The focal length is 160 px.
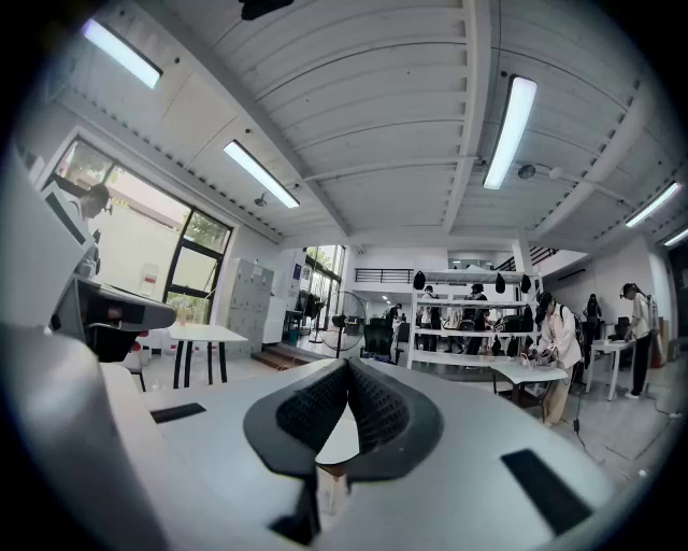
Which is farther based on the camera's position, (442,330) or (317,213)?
(317,213)

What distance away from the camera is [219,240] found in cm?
312.8

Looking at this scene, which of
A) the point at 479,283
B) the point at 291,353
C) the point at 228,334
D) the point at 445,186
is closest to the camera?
the point at 228,334

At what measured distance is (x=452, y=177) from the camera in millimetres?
1811

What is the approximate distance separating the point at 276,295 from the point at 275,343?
1303mm

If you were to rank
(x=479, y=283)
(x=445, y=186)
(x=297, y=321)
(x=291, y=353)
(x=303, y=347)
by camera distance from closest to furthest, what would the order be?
(x=445, y=186) < (x=479, y=283) < (x=291, y=353) < (x=303, y=347) < (x=297, y=321)

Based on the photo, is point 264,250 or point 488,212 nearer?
point 488,212

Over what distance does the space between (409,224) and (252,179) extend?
3.02m

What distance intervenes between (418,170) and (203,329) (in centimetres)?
319.6

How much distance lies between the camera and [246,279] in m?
2.95

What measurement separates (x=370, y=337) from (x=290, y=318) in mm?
2721

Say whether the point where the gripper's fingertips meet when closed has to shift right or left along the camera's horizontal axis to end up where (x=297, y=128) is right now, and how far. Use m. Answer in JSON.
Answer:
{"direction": "left", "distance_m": 0.571}

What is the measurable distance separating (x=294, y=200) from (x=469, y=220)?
3104 millimetres

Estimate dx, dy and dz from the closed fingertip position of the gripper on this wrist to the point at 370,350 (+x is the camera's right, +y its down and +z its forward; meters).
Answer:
(0.401, 1.278, 2.566)

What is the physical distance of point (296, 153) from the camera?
5.892ft

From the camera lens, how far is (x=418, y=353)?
2.32 metres

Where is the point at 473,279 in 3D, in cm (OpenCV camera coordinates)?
(213.7, 8.9, 236.3)

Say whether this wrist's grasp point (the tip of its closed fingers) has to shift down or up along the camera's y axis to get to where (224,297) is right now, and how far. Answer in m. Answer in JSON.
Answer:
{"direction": "down", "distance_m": 0.406}

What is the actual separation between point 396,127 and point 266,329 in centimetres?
424.0

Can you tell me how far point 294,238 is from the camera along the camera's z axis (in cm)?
419.3

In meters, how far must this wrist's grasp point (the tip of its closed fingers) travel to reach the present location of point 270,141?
2.21

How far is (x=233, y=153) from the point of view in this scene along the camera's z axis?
1.36 m

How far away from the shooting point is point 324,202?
255.2 centimetres

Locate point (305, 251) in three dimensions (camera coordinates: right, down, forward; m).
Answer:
(-1.433, -0.779, 5.428)

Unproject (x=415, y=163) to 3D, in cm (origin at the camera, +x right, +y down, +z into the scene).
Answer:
(82.6, -135.5, 167.6)

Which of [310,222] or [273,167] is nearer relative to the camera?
[273,167]

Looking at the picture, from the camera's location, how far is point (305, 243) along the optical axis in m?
4.02
